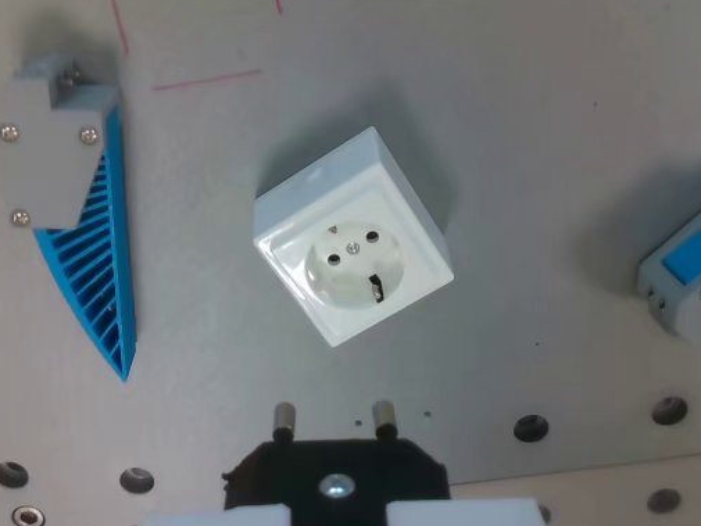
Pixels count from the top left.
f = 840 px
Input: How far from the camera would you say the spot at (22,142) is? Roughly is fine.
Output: The spot at (22,142) appears at a camera distance of 13 in.
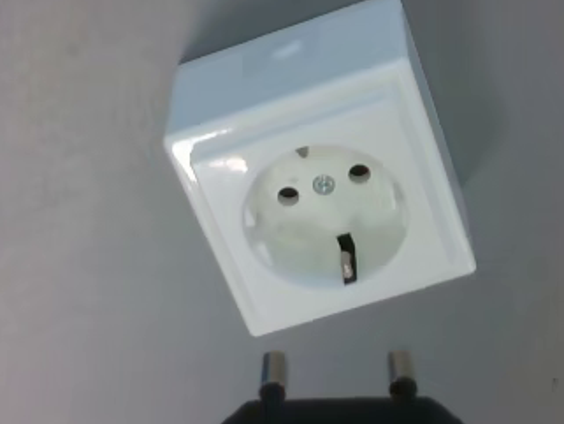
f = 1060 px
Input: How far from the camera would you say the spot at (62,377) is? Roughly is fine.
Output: The spot at (62,377) appears at a camera distance of 13 in.
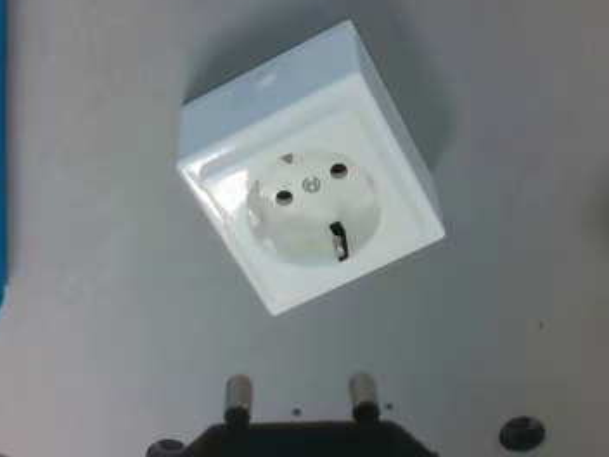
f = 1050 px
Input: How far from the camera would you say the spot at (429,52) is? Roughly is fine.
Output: The spot at (429,52) appears at a camera distance of 13 in.
